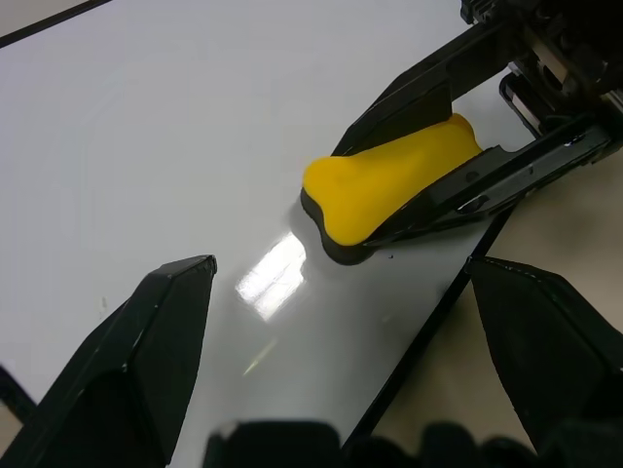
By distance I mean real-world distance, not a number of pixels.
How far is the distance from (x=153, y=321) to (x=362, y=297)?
0.265 feet

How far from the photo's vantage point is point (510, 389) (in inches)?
3.21

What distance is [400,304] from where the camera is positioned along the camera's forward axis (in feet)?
0.43

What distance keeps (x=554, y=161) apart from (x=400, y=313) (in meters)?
0.07

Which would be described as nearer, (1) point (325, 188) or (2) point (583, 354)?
(2) point (583, 354)

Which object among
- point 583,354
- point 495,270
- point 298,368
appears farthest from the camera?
point 298,368

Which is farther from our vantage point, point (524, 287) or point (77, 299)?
point (77, 299)

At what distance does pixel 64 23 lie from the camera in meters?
0.17

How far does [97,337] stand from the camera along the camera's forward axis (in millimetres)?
63

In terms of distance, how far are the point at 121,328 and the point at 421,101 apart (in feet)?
0.36

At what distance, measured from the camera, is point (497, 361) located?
8.7 cm

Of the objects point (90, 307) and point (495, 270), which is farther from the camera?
point (90, 307)

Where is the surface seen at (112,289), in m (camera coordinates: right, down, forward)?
(-0.063, 0.017, 0.121)

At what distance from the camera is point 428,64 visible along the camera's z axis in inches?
4.92

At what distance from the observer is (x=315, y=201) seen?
0.418 feet

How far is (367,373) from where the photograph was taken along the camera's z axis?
0.12 m

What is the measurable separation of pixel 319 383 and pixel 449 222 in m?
0.06

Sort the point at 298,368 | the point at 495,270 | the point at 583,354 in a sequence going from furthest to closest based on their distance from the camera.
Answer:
the point at 298,368
the point at 495,270
the point at 583,354

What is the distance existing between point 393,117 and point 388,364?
81 mm

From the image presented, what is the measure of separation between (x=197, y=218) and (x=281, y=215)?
1.20 inches

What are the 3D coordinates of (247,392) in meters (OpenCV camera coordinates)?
(-0.018, 0.045, 0.111)

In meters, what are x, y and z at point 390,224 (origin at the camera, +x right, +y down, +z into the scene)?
(0.025, -0.004, 0.120)

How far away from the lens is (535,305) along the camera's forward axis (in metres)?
0.07
